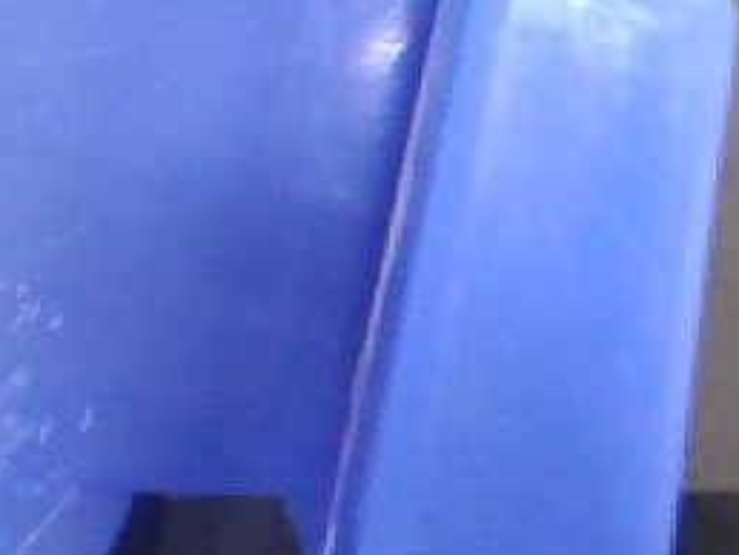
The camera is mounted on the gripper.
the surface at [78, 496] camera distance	26.7 centimetres
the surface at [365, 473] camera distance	10.8 centimetres
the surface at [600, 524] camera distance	10.1 centimetres
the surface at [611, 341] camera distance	10.5 centimetres
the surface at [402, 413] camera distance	10.4 centimetres
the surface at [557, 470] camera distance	10.2 centimetres
